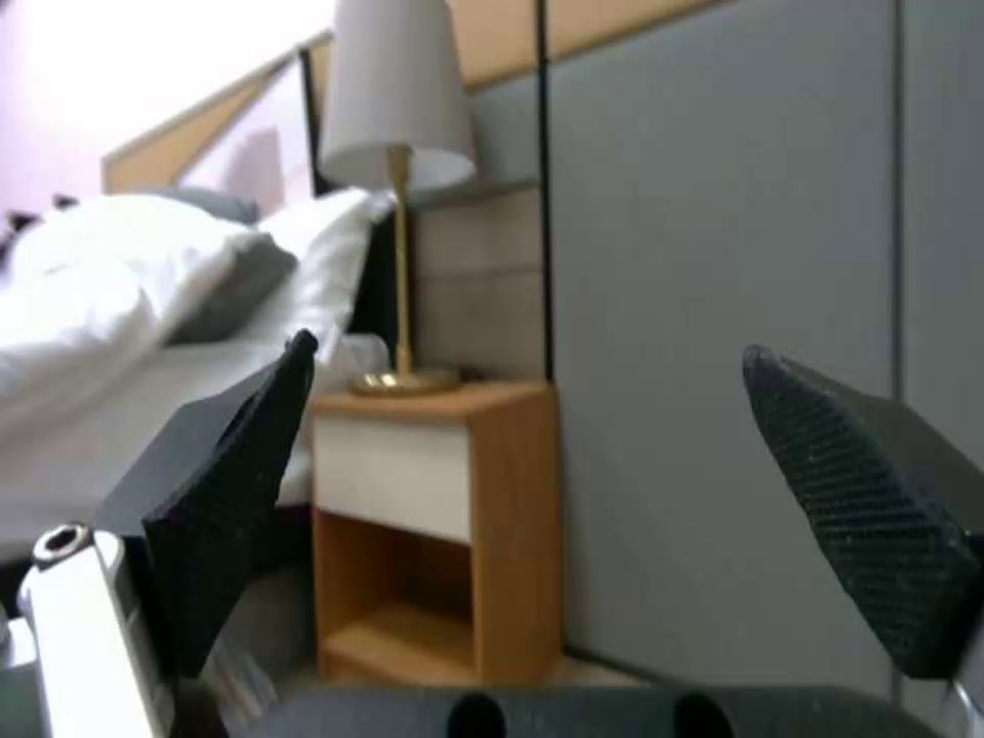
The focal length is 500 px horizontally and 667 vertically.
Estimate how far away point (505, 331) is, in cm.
104.2
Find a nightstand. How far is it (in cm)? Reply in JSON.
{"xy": [436, 514], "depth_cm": 76.9}
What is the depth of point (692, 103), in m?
0.811
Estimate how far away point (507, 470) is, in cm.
81.6
